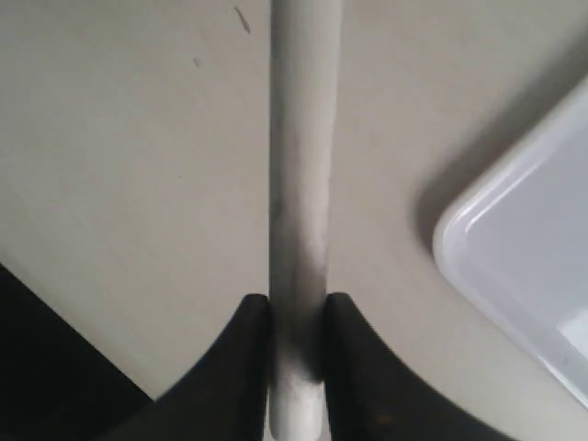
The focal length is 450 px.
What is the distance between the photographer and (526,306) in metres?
0.252

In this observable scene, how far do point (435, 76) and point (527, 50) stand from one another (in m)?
0.044

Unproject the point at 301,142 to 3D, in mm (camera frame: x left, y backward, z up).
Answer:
(-2, -95, 12)

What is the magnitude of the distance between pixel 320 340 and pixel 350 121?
15.3cm

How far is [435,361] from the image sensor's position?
10.61 inches

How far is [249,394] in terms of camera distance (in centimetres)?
7.6

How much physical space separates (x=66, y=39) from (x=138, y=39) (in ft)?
0.133

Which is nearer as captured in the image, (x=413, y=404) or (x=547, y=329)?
(x=413, y=404)

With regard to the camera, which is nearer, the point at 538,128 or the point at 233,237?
the point at 538,128

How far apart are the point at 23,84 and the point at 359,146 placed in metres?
0.191

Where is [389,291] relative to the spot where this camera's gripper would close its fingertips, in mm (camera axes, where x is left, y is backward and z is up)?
(-54, -142, -18)

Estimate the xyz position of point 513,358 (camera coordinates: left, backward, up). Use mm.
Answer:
(-126, -262, -90)

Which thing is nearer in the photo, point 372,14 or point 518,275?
point 372,14

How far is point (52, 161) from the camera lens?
26.8 cm

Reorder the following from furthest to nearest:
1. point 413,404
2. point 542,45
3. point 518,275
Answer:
point 518,275, point 542,45, point 413,404

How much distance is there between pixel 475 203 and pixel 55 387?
0.295 m

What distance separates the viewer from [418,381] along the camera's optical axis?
0.078 metres

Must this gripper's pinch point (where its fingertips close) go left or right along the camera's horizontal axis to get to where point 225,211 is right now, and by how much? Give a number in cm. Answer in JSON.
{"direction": "left", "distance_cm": 4.1}

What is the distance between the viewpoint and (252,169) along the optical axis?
25.4cm

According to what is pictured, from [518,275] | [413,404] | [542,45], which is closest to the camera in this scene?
[413,404]

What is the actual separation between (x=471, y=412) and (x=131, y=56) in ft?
0.934

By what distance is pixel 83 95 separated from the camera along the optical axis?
0.255m

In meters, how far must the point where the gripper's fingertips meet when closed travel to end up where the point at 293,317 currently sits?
0.015

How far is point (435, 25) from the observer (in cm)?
22.5

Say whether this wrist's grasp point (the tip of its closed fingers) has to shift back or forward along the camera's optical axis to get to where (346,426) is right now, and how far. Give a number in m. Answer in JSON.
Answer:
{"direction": "back", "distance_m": 0.039}

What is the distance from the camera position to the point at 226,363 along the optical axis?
83 mm

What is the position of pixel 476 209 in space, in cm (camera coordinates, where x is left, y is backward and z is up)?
(-9.7, -24.1, -0.4)
